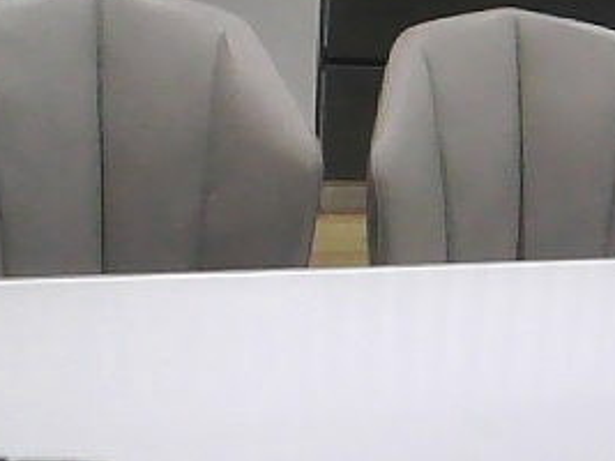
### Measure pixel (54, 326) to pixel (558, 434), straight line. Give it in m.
0.38 m

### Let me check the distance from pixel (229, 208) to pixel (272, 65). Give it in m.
0.18 m

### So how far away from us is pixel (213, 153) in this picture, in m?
1.36 m

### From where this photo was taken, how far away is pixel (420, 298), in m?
0.93 m

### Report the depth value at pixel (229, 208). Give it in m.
1.36 m

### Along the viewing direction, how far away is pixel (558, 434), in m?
0.71 m

